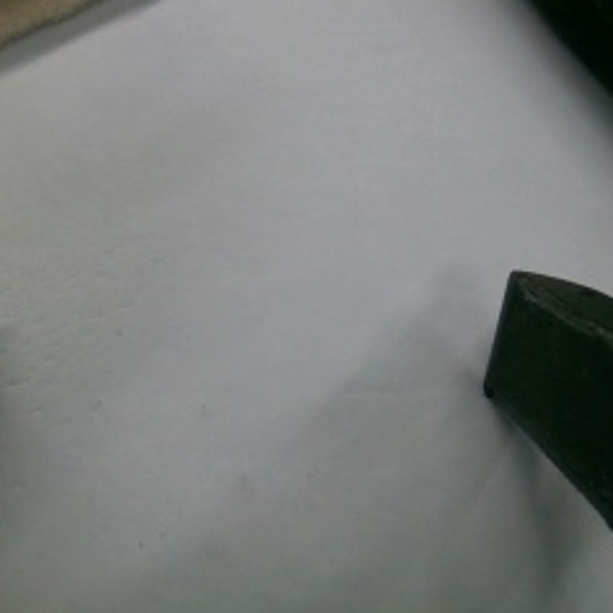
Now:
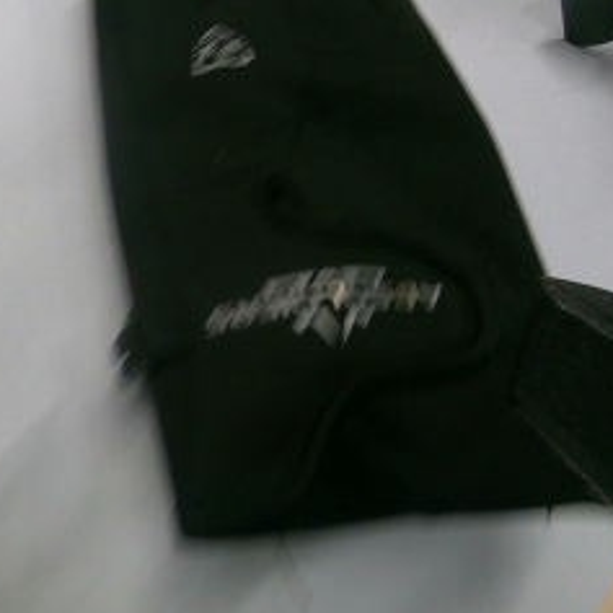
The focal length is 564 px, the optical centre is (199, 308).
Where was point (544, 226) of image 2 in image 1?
out of view
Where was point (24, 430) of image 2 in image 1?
[316, 236]
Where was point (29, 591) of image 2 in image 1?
[344, 404]
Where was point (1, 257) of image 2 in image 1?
[268, 66]
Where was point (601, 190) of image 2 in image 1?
out of view
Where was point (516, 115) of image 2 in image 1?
out of view
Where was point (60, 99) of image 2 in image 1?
out of view
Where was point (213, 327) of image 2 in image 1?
moved
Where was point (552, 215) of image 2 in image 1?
out of view
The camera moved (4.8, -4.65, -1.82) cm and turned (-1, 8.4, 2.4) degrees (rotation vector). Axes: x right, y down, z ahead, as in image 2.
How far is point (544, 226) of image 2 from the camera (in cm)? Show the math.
In image 1: out of view, so can't triangulate
Depth: about 18.1 cm
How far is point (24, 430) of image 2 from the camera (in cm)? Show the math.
In image 1: (316, 236)
Lens distortion: small
With the camera's turn undone = (316, 236) rotated by (1, -8.4, -2.4) degrees = (229, 224)
Shift in y = 224 - 430 = -206 px
Pixels from centre = 224 - 308 = -84 px
Depth = (focal length * move down - pixels from centre * move ahead) / shift = (564 * (-4.65) - (-84) * (-1.82)) / (-206) = (-2622.6 - 152.88) / (-206) = -2775.48 / (-206) = 13.5 cm
